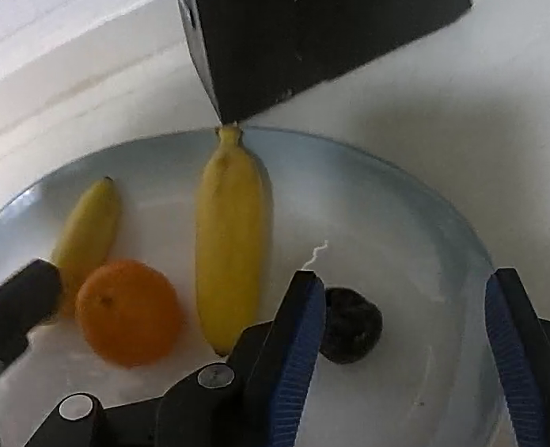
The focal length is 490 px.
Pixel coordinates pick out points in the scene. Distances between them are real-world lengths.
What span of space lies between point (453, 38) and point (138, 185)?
0.208 metres

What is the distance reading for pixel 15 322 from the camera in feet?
0.411

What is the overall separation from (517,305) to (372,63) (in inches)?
8.72

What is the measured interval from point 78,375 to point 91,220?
78 mm

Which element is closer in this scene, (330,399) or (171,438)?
(171,438)

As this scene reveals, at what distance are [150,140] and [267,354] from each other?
7.62 inches

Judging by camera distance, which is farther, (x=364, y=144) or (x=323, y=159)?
(x=364, y=144)

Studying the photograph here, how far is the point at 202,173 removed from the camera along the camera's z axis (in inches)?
9.01

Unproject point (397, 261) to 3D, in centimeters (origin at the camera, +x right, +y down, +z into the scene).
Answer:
(5.2, 1.7, 20.5)

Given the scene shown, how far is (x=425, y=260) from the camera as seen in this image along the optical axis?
19.6cm

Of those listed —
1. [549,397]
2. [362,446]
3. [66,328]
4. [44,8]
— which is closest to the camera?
[549,397]

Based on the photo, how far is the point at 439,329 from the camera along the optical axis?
7.27 inches

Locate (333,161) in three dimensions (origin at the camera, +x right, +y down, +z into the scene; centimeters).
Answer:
(2.7, -2.9, 22.4)

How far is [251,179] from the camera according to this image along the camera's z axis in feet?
0.726

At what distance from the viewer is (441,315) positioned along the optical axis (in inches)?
7.31

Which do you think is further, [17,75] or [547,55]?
[17,75]

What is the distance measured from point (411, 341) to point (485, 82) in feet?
0.510

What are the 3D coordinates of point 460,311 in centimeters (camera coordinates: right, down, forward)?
(7.1, 3.6, 17.9)

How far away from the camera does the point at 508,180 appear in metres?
0.218

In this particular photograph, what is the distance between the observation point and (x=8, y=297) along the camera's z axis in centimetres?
12.5

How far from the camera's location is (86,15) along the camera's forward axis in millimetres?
306

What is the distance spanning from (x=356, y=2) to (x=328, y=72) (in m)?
0.047

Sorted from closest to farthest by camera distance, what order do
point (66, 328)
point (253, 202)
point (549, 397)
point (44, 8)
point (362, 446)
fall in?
point (549, 397), point (362, 446), point (253, 202), point (66, 328), point (44, 8)
